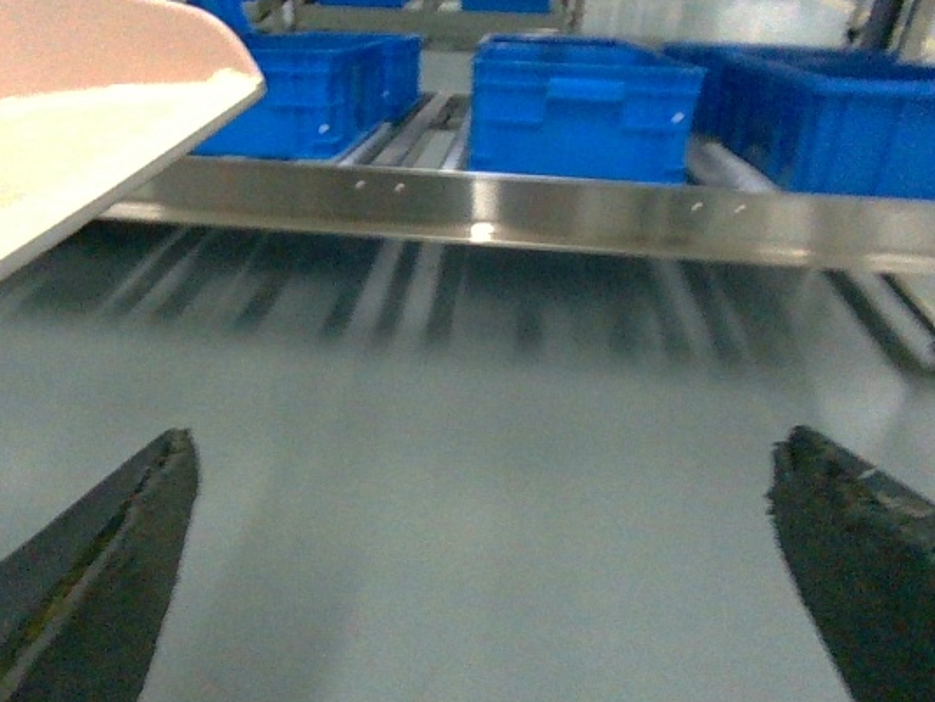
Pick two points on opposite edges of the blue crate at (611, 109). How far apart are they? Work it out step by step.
Actual size ≈ 30.1 cm
Endpoints: (473, 100), (690, 115)
Size in pixels = √((690 - 473)² + (115 - 100)²) = 218 px
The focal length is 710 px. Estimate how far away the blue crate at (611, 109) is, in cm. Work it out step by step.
Distance = focal length × actual size / size in pixels = 710 × 30.1 / 218 = 98.0 cm
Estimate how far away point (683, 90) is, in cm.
96.7
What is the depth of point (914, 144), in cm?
93.9
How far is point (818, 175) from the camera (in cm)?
97.8
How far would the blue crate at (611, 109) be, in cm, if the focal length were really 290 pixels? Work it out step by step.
Distance = focal length × actual size / size in pixels = 290 × 30.1 / 218 = 40.0 cm
